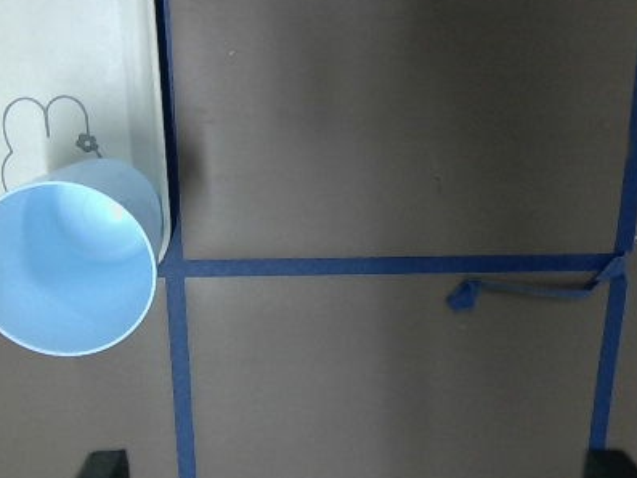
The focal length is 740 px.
depth from camera for the point at (100, 255)
(in millimetres)
=> Seen from the camera, the point at (100, 255) lies at a depth of 381mm.
depth from camera for the point at (93, 81)
(in millimetres)
=> Seen from the camera, the point at (93, 81) lies at a depth of 356mm.
depth from camera for the point at (347, 121)
(in millimetres)
=> Seen from the camera, the point at (347, 121) lies at a depth of 370mm.
depth from camera for the point at (87, 174)
(in millimetres)
=> Seen from the camera, the point at (87, 174) lies at a depth of 323mm.
depth from camera for the point at (64, 311)
(in millimetres)
=> Seen from the camera, the point at (64, 311) lies at a depth of 339mm.
